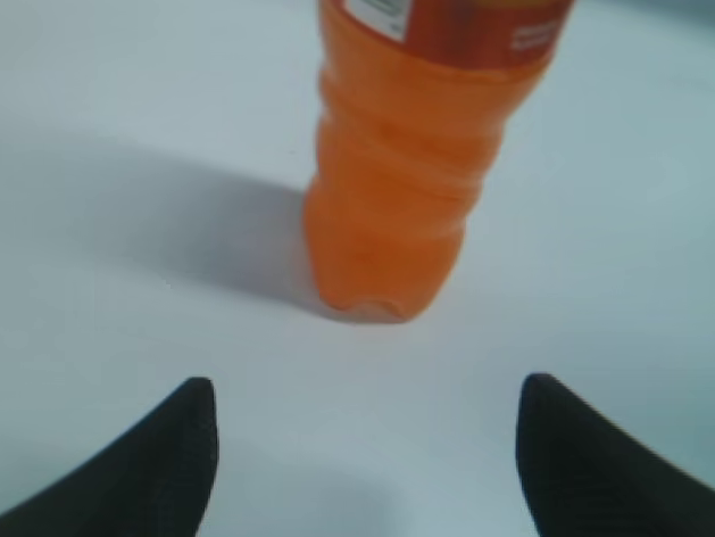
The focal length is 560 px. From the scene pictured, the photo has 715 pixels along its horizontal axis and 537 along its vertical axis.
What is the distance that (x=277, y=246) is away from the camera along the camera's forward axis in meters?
0.23

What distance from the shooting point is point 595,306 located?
231 millimetres

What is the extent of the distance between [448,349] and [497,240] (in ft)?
0.21

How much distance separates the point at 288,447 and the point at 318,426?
0.48 inches

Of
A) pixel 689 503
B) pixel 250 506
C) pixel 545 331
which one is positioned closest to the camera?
pixel 689 503

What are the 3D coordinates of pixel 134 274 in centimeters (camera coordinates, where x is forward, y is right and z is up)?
(21.3, -8.4, -0.2)

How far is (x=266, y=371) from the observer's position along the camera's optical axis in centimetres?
19.7

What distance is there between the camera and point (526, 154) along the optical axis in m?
0.28

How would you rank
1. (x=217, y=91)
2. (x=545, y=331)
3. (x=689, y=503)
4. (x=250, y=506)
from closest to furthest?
1. (x=689, y=503)
2. (x=250, y=506)
3. (x=545, y=331)
4. (x=217, y=91)

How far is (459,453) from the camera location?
18.8 cm

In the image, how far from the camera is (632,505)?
76 mm

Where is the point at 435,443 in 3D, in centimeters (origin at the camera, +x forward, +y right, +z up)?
(18.9, 2.6, -5.8)

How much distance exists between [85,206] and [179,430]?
0.16 m

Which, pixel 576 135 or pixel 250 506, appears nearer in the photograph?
pixel 250 506

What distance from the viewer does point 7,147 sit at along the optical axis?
239 mm

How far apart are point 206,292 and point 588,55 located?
276mm

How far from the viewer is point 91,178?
0.24m

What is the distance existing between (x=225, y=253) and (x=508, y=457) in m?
0.13

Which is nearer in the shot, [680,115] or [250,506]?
[250,506]

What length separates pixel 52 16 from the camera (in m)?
0.29

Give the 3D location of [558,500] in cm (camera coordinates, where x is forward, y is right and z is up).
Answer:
(10.1, 3.6, -4.1)

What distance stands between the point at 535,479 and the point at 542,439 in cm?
1.0

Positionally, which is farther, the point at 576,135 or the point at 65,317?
the point at 576,135
